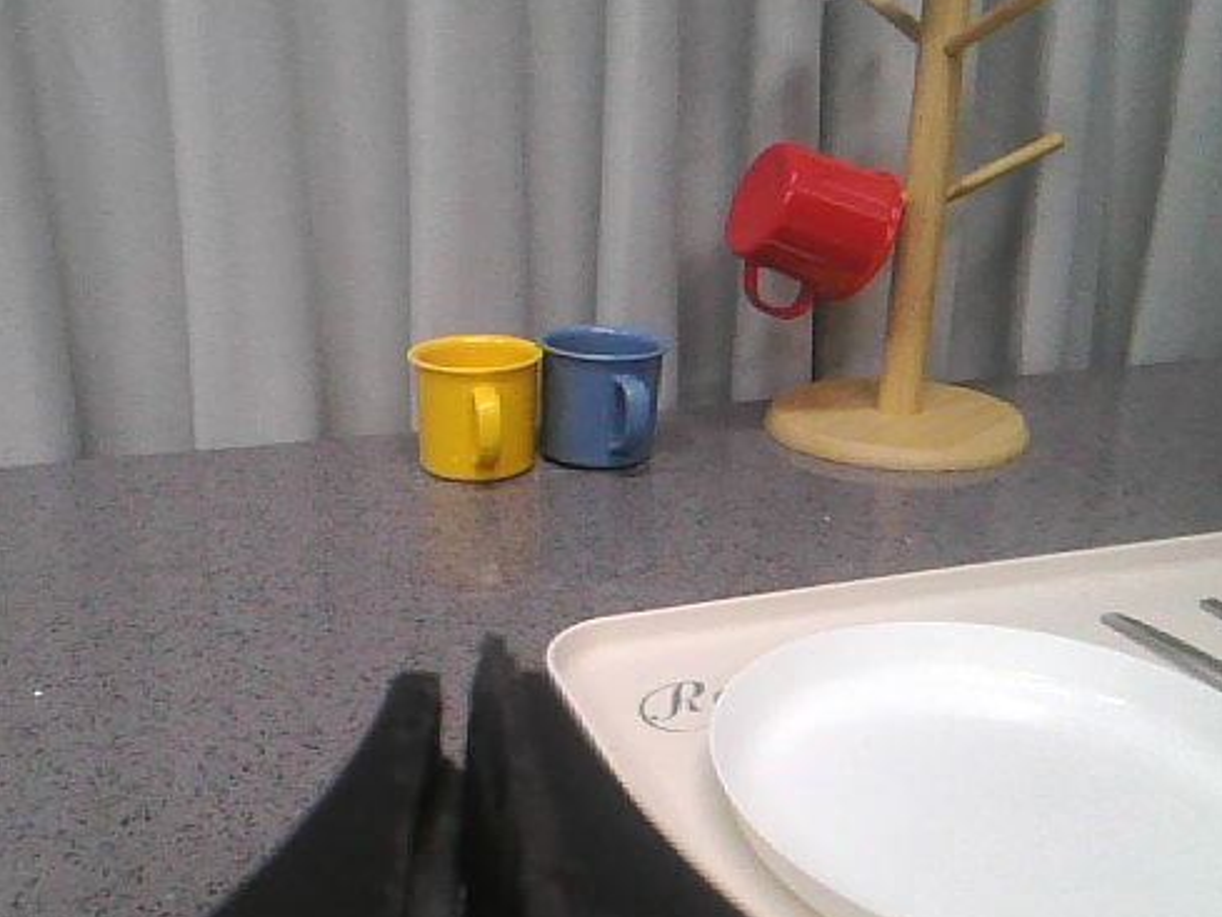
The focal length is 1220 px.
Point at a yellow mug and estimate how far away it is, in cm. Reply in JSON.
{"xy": [478, 378], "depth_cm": 66.5}
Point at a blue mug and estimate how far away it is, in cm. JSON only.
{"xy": [601, 371], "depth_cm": 68.5}
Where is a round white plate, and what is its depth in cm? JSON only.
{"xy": [1028, 810], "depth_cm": 39.2}
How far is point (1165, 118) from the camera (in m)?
0.830
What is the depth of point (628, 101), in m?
0.741
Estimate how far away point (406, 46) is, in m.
0.716
